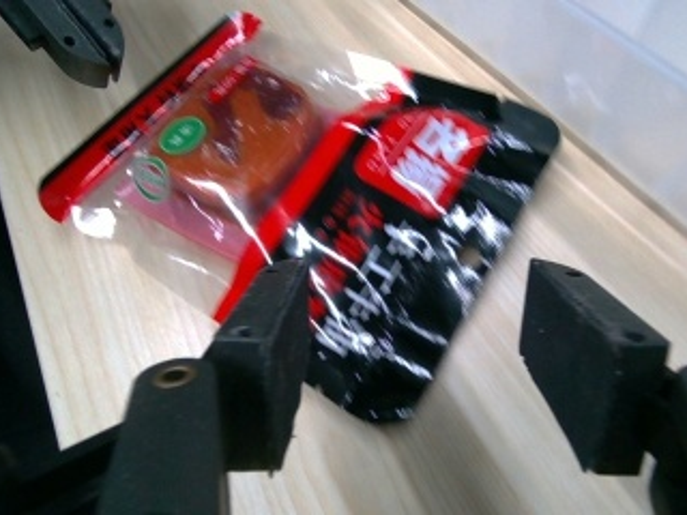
Operator: Estimate the real-world distance between the surface at (67, 142) and the surface at (241, 239).
Robot: ~0.116 metres.
Operator: Estimate the real-world distance between the surface at (522, 376) and the surface at (627, 52).
Robot: ~0.093 metres.
Operator: Estimate the real-world distance between the surface at (99, 140) and the surface at (220, 234).
Robot: ~0.068 metres.
Operator: For this image, determine the depth of the surface at (220, 234).
Robot: ~0.155 metres.
